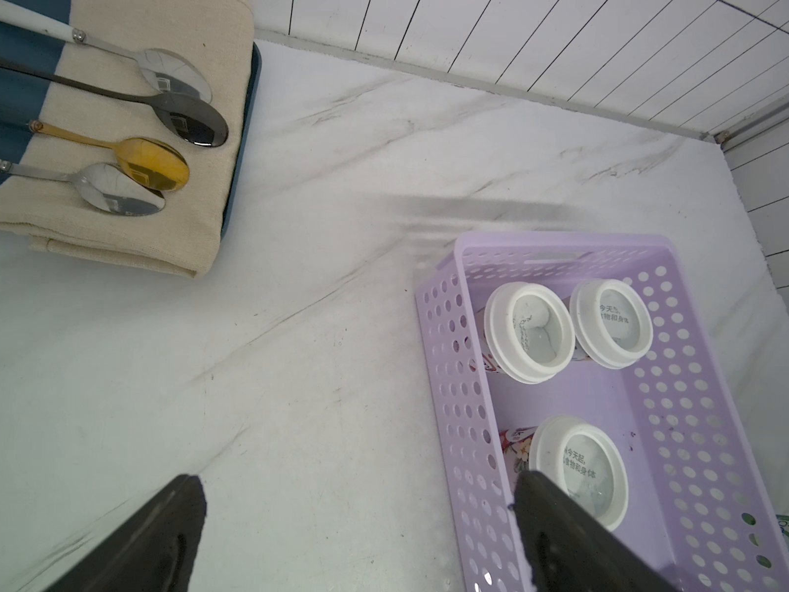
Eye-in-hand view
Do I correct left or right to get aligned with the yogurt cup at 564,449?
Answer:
right
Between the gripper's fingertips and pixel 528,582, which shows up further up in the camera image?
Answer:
the gripper's fingertips
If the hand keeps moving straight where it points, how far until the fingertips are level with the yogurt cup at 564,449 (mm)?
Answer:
91 millimetres
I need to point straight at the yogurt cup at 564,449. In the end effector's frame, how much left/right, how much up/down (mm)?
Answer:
right 143 millimetres and down 95 millimetres
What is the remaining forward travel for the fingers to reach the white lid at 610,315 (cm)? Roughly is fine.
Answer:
18 centimetres
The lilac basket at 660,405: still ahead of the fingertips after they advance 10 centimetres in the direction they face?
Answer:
yep
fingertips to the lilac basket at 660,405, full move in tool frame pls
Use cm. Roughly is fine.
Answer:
right 31 centimetres, down 15 centimetres and forward 19 centimetres
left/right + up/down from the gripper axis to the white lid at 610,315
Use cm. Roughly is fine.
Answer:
right 22 centimetres and down 5 centimetres
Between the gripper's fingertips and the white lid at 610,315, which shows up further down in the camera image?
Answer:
the gripper's fingertips
